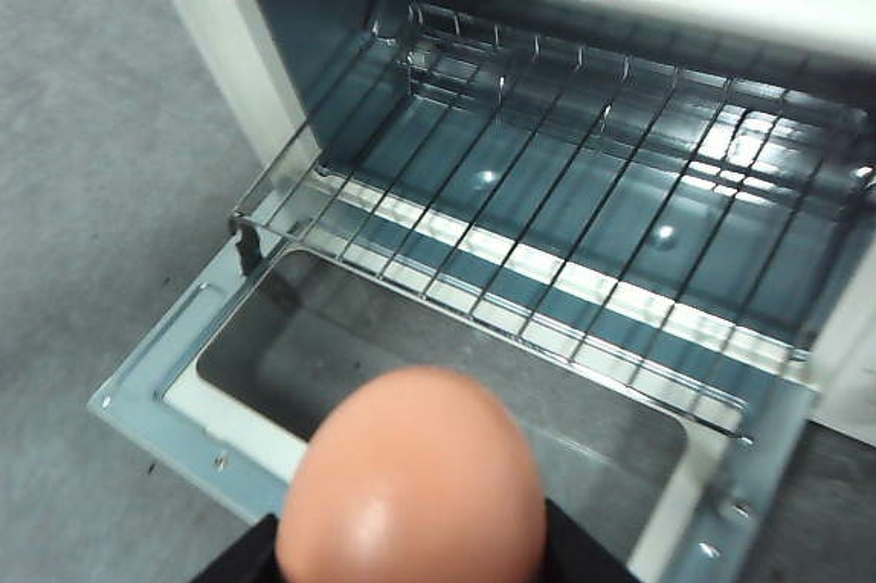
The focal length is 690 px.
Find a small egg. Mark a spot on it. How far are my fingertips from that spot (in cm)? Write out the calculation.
Where the fingertips would meet: at (411, 529), depth ~ 12.3 cm
Small egg: at (409, 534), depth ~ 9.1 cm
Forward = object depth - fingertip depth = 9.1 - 12.3 = -3.2 cm
Right of the fingertips ~ 0.0 cm
Down from the fingertips ~ -0.7 cm
Total distance = sqrt(forward**2 + right**2 + down**2) = sqrt((-3.2)**2 + 0.0**2 + (-0.7)**2) = 3.3 cm
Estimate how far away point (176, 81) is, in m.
0.524
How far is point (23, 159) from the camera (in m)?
0.517
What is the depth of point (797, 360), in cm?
26.9
